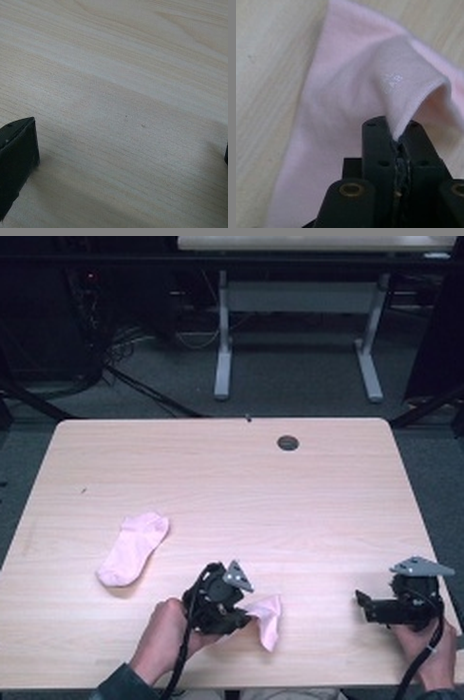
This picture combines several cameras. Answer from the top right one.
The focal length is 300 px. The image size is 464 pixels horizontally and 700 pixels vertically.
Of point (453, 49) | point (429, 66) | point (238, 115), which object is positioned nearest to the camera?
point (429, 66)

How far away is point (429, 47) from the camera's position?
0.490ft

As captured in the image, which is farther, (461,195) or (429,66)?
(429,66)

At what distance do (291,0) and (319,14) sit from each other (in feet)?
0.054

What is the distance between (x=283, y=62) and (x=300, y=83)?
1.4cm

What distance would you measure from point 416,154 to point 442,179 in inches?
0.41

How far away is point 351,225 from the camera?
60 millimetres

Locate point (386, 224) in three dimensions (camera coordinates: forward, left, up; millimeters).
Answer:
(80, -10, -30)

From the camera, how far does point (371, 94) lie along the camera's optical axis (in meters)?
0.121

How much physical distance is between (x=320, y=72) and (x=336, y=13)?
1.20 inches

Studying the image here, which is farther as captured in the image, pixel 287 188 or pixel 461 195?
pixel 287 188

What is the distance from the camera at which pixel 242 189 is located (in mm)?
137

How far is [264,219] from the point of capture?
13.4 centimetres

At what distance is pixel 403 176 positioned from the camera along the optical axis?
0.276 ft

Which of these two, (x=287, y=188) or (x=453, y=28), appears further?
(x=453, y=28)

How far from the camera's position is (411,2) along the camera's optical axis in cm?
17.2

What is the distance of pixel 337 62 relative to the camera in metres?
0.145

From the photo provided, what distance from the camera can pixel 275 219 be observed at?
0.132 m

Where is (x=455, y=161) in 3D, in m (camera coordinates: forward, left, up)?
(0.149, -0.053, -0.024)

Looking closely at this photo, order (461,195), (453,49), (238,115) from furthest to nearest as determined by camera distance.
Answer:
(453,49)
(238,115)
(461,195)

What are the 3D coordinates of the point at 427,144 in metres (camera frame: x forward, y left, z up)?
(0.091, -0.023, -0.009)

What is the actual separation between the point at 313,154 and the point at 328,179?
0.013 metres
